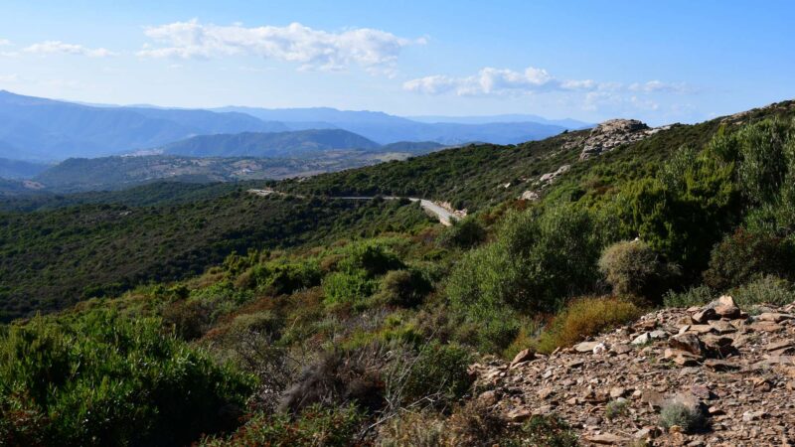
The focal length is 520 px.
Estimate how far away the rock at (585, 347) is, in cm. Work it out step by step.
Edge pixels: (574, 346), (598, 345)
Physical size ~ 30.0 cm
Apparent size = sqrt((598 - 574)**2 + (346 - 345)**2) = 24 px
Depth = focal length * physical size / apparent size = 520 * 30.0 / 24 = 650.0 cm
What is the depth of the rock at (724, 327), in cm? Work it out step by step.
Edge pixels: (709, 322), (737, 330)
Physical size ~ 34.3 cm
Apparent size = sqrt((737 - 709)**2 + (330 - 322)**2) = 29 px
Depth = focal length * physical size / apparent size = 520 * 34.3 / 29 = 615.0 cm
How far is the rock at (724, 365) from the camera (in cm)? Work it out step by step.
Edge pixels: (703, 364), (740, 366)
Physical size ~ 37.4 cm
Apparent size = sqrt((740 - 703)**2 + (366 - 364)**2) = 37 px
Depth = focal length * physical size / apparent size = 520 * 37.4 / 37 = 525.6 cm
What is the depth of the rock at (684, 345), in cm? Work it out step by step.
Edge pixels: (668, 339), (704, 350)
Physical size ~ 40.9 cm
Apparent size = sqrt((704 - 668)**2 + (350 - 339)**2) = 38 px
Depth = focal length * physical size / apparent size = 520 * 40.9 / 38 = 559.7 cm
